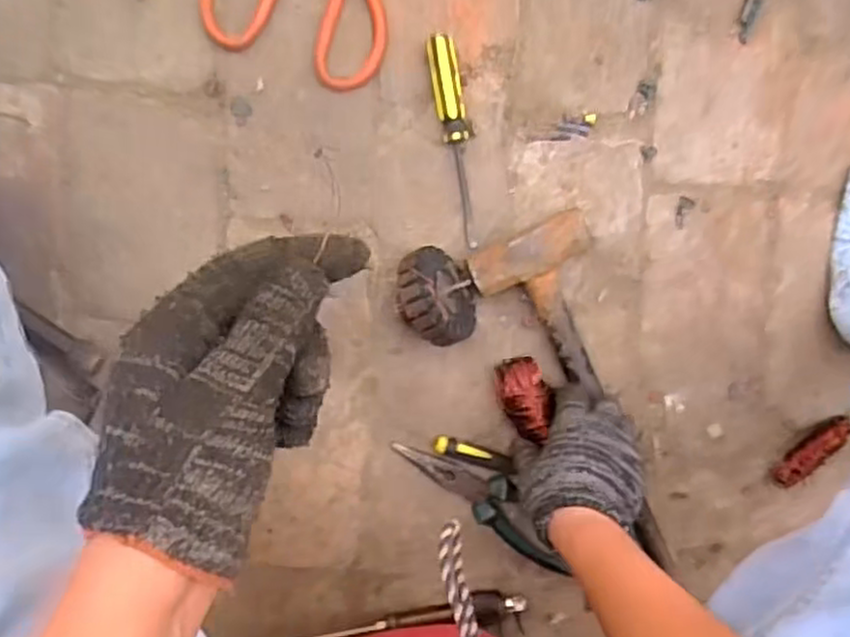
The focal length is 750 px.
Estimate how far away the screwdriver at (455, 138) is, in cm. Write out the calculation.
Edge pixels: (432, 34), (477, 246)
True size across the line of sight ≈ 17.5 cm
Size in pixels = √((477 - 432)² + (246 - 34)²) = 217 px
Depth = focal length × true size / size in pixels = 750 × 17.5 / 217 = 60.5 cm
